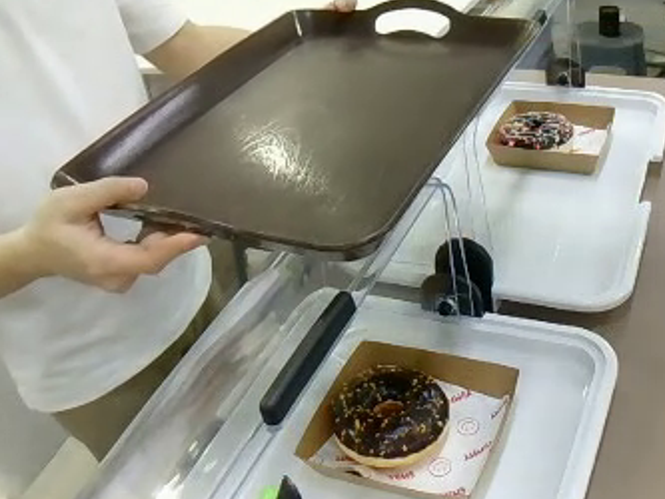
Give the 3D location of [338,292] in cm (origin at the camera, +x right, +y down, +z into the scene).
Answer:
(0.3, 2.5, 42.5)

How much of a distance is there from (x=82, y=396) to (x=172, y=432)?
439mm

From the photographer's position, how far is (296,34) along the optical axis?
2.461 feet

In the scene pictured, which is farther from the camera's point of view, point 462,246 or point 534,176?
point 534,176

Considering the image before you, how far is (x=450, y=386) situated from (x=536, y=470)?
0.358 ft

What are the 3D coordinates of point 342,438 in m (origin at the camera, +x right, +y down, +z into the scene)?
(0.006, 0.143, 0.540)

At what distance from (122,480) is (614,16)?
2.271 m

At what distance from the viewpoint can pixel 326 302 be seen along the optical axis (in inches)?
16.95

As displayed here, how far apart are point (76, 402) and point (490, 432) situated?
1.584 feet

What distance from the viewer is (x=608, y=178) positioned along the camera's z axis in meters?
0.799

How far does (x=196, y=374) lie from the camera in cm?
43.1

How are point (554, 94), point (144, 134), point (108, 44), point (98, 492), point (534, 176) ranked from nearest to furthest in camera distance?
point (98, 492)
point (144, 134)
point (108, 44)
point (534, 176)
point (554, 94)

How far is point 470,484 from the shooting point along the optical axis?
0.512 m

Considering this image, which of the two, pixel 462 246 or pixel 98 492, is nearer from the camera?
pixel 98 492

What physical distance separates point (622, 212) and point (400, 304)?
0.898 ft

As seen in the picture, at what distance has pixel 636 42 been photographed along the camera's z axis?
2.200 meters

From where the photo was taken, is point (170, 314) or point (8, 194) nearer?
point (8, 194)

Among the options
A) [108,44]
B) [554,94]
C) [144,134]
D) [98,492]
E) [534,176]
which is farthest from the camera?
[554,94]

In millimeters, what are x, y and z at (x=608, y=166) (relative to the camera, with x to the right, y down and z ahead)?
(327, -101, 819)

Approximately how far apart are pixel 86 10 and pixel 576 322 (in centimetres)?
56.3

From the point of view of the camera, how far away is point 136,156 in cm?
60.2

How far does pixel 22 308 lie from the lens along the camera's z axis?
0.704 metres

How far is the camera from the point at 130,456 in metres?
0.396
